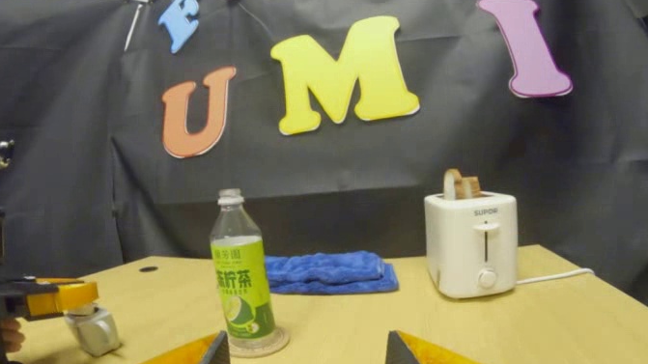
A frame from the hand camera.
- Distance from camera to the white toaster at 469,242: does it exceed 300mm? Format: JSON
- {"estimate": true}
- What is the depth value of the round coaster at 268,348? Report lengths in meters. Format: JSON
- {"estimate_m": 0.316}
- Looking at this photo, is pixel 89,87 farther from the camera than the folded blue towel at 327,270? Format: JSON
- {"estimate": true}
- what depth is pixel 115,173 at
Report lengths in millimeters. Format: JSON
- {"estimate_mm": 1063}
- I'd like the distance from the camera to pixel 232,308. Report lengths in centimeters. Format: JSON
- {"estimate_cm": 31.5}
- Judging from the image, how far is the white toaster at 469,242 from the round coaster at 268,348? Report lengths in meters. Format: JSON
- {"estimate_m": 0.314}
